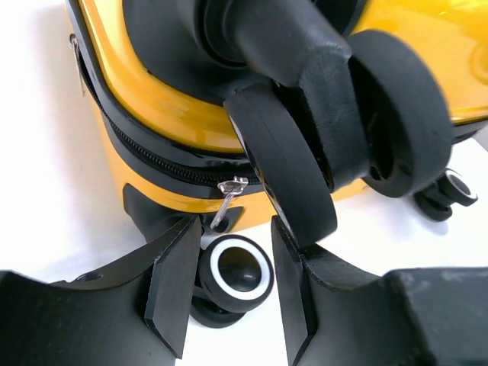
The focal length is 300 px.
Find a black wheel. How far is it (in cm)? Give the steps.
Position in the image: (400, 99)
Endpoints: (394, 38), (413, 192)
Apparent span = √((413 − 394)² + (192 − 38)²) = 155 px
Actual span ≈ 4.7 cm
Distance from the camera = focal length × actual span / apparent span = 300 × 4.7 / 155 = 9.1 cm
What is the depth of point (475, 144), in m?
0.549
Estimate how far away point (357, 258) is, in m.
0.302
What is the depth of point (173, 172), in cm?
15.2
